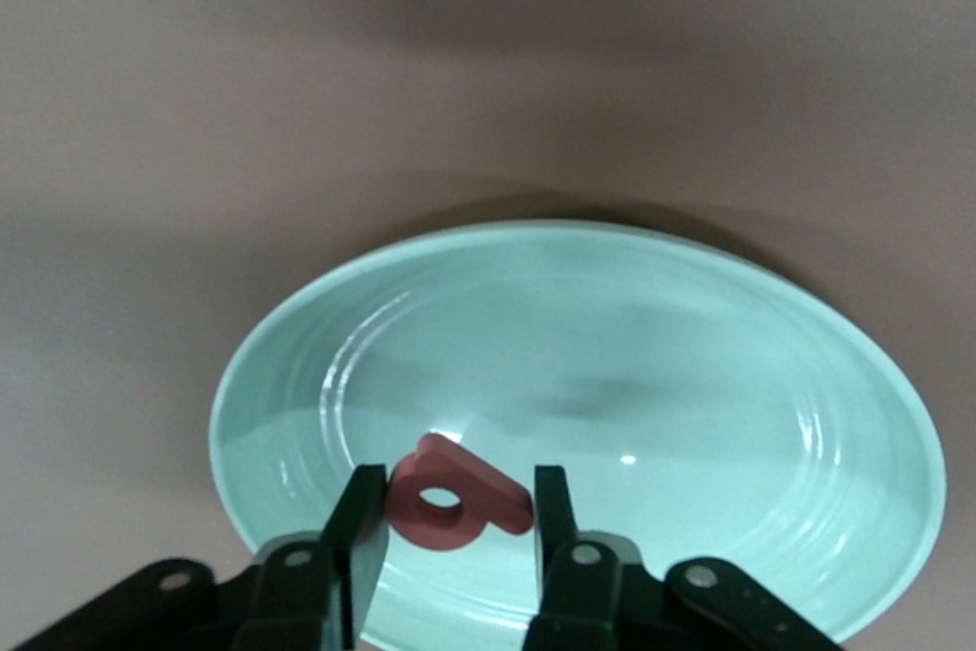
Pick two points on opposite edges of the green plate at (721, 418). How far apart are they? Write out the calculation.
Physical span ~ 17.1 cm
Opposite edges: (235, 355), (943, 467)
Apparent span = sqrt((943 - 235)**2 + (467 - 355)**2) = 717 px
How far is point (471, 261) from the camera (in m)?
0.163
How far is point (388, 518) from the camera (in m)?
0.155
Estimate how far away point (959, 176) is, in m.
0.146
